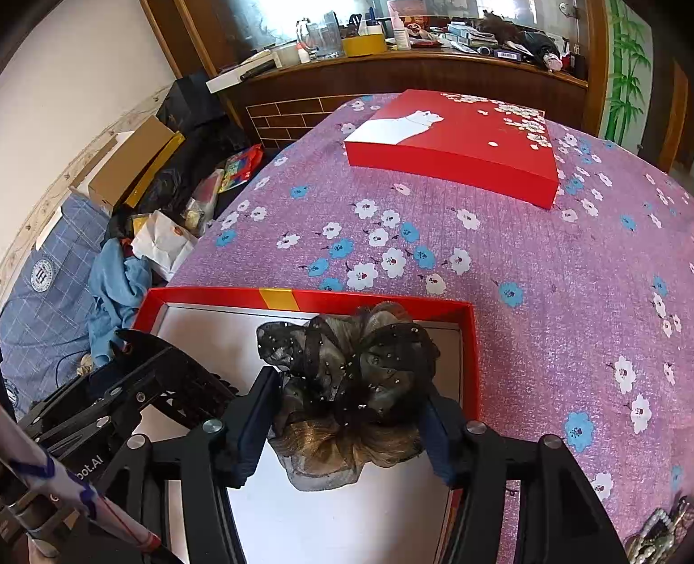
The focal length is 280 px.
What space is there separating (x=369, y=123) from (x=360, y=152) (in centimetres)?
5.9

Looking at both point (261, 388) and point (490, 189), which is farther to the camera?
point (490, 189)

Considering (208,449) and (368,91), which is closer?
(208,449)

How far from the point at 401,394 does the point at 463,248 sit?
0.478 ft

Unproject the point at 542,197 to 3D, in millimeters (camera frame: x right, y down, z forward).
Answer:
(192, -87, 210)

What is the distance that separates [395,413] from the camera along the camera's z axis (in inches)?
4.07

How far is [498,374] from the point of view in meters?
0.14

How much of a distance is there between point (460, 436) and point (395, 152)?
0.893 feet

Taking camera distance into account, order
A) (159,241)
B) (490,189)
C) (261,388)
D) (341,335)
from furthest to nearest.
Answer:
(159,241) → (490,189) → (341,335) → (261,388)

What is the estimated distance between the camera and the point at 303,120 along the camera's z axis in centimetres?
77.1

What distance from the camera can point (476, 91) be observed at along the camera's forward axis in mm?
460

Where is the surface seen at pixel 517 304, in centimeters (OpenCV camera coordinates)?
(12.1, 1.4, 16.8)

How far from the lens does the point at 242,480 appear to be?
0.06 meters

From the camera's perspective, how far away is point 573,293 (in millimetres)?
161

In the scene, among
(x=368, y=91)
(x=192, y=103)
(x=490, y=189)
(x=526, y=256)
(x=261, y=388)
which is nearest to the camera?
(x=261, y=388)

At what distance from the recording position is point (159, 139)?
67.4 cm

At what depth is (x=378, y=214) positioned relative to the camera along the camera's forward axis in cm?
24.8

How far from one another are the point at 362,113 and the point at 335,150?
0.423ft

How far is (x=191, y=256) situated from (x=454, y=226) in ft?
0.89

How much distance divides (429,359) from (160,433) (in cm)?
20.5

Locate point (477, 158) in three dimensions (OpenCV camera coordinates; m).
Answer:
(0.126, -0.122, 0.225)

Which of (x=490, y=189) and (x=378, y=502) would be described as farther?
(x=490, y=189)

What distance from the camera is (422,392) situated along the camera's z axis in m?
0.10
